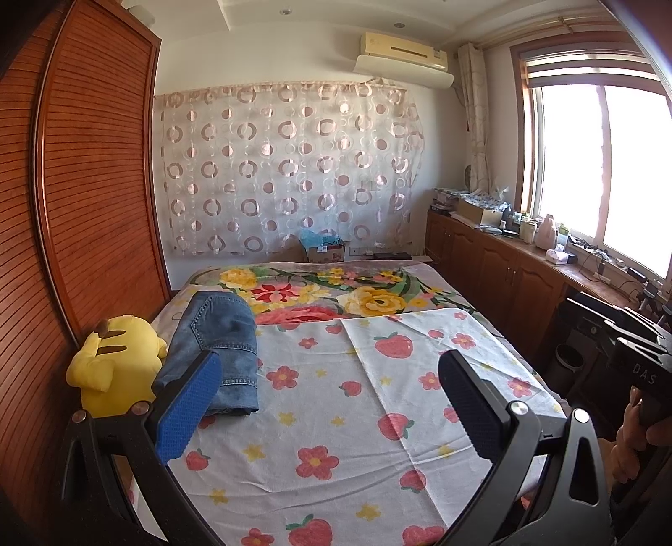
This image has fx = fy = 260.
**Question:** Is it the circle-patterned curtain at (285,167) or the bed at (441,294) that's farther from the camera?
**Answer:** circle-patterned curtain

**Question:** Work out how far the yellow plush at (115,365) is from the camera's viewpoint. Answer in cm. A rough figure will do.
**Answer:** 44

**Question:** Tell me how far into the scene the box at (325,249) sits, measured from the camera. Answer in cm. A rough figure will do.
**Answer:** 195

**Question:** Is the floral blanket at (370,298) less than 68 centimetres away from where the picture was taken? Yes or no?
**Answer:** no

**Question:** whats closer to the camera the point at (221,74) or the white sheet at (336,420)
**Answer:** white sheet at (336,420)

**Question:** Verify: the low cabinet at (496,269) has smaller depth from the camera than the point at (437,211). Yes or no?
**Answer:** yes

